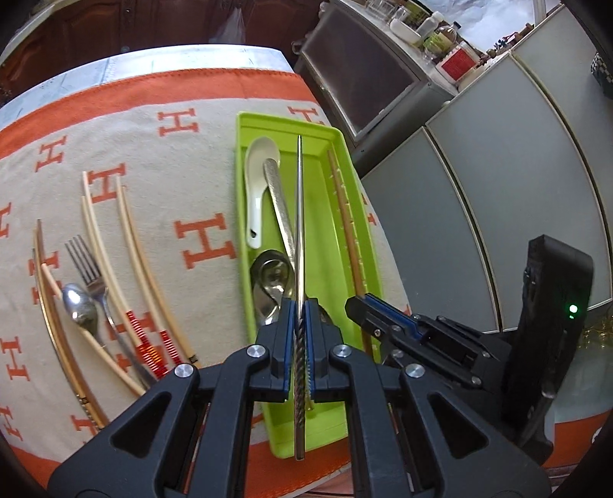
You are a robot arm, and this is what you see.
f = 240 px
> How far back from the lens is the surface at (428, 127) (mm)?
It's 483mm away.
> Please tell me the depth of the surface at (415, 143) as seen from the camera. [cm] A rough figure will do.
Close to 53cm.
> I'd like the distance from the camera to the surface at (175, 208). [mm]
Roughly 192mm from the viewpoint.
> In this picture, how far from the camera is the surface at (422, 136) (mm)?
Roughly 505mm.
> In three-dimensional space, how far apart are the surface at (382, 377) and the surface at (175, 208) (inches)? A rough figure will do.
Estimated: 8in.
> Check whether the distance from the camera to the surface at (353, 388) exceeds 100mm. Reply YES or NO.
NO
